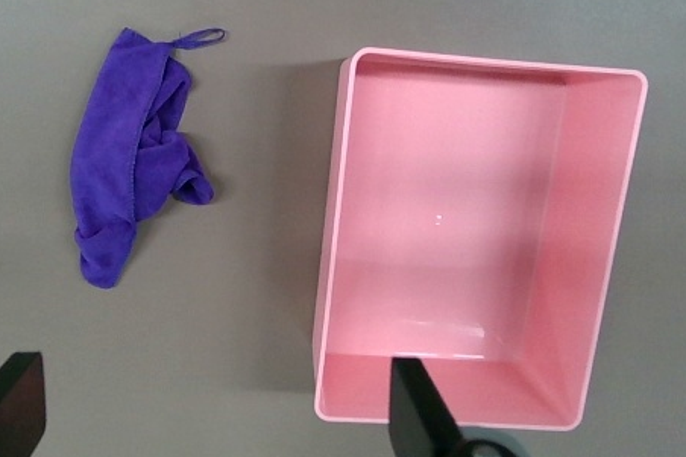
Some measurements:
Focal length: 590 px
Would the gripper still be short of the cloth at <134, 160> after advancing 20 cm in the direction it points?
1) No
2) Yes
2) Yes
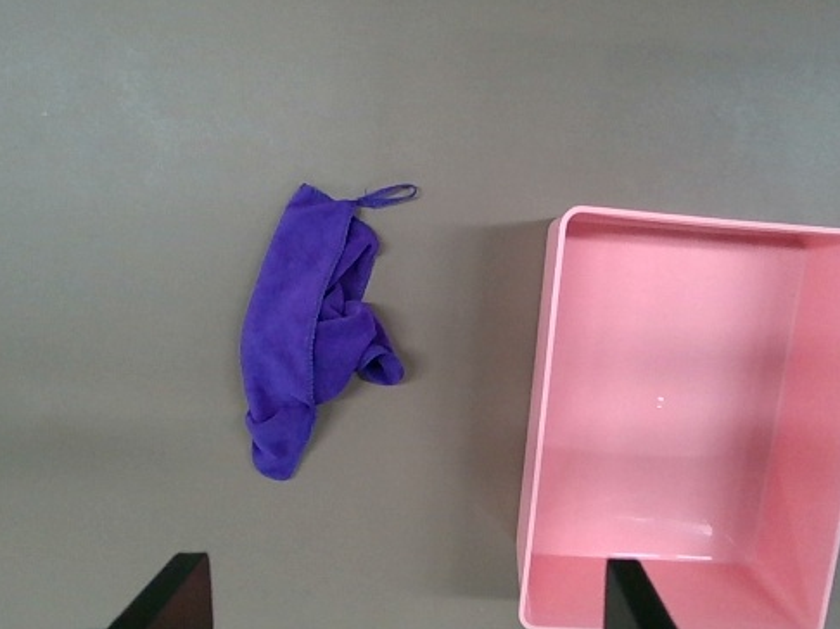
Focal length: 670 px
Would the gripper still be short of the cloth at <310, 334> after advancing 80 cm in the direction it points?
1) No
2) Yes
1) No
